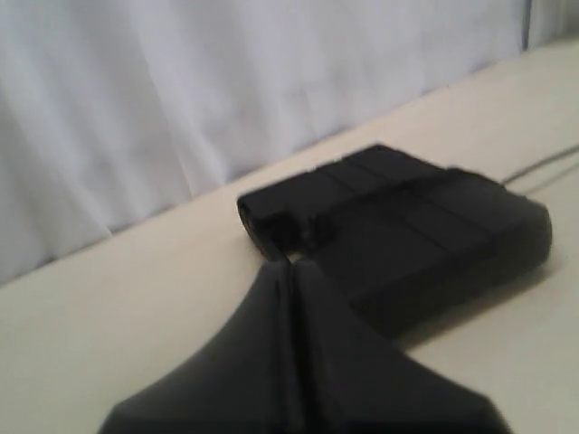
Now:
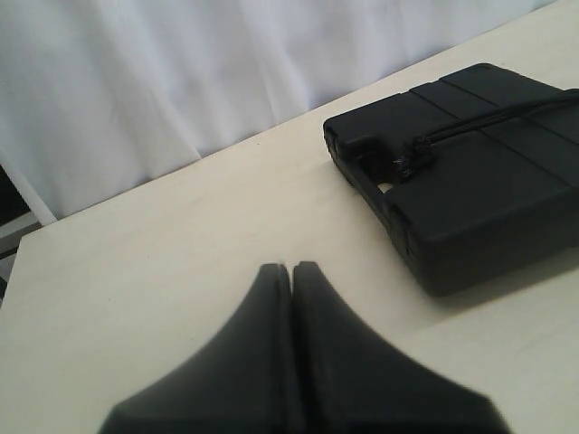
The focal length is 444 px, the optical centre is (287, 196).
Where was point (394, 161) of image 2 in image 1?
[301, 234]
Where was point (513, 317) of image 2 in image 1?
hidden
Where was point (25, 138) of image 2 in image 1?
out of view
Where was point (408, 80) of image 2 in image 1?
[315, 156]
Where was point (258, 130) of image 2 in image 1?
[173, 204]
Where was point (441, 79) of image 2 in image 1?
[343, 157]
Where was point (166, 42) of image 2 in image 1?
[75, 122]
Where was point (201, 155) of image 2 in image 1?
[112, 232]
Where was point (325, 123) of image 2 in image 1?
[238, 200]
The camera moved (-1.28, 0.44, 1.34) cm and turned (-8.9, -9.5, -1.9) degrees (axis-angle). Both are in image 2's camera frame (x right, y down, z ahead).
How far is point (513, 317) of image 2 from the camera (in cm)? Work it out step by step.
Same point in image 1: hidden, so can't triangulate
Depth ≈ 30.8 cm
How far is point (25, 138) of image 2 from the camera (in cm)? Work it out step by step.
Same point in image 1: out of view, so can't triangulate
Depth ≈ 56.8 cm
